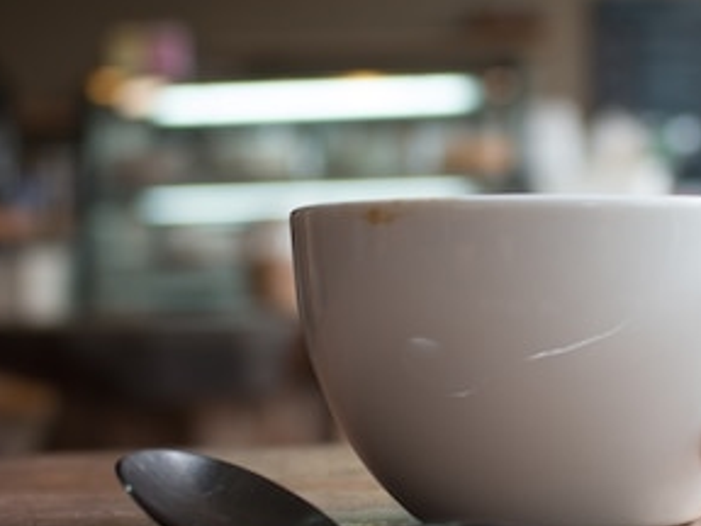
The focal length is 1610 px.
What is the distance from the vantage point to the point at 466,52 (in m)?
4.22

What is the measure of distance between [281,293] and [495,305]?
2452 millimetres

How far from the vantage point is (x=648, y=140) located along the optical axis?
4.34 m

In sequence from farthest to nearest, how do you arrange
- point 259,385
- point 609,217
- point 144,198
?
1. point 144,198
2. point 259,385
3. point 609,217

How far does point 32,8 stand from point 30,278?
1210mm

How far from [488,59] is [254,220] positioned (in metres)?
0.73

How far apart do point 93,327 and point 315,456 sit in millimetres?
1292

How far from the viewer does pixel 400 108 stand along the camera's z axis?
162 inches

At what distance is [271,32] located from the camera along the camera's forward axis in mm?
4822

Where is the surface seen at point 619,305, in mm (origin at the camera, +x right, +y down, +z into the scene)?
(77, 12, 458)

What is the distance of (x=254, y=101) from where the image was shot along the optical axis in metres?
4.11

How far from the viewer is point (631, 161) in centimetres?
312

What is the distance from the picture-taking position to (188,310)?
3957 millimetres

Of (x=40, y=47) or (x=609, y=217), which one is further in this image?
(x=40, y=47)

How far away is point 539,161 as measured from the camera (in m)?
3.62

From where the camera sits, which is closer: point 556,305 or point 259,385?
point 556,305

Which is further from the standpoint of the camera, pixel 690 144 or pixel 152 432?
pixel 690 144

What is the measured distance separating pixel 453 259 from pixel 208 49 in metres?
4.41

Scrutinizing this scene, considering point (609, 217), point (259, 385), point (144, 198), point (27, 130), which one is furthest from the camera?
point (27, 130)

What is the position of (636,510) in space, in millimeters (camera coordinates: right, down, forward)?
(87, 75, 486)

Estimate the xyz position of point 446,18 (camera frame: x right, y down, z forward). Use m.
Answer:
(0.28, -0.72, 4.73)

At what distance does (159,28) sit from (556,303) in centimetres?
448

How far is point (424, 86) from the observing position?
13.6ft
